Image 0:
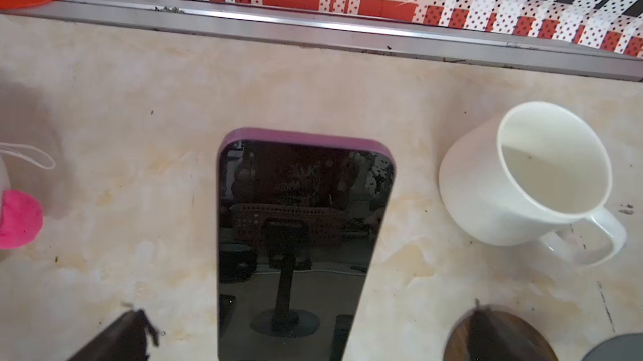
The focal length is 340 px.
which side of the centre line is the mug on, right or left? Right.
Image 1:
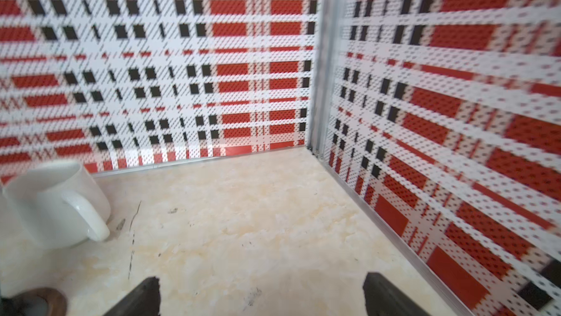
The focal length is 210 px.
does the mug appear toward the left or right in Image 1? Left.
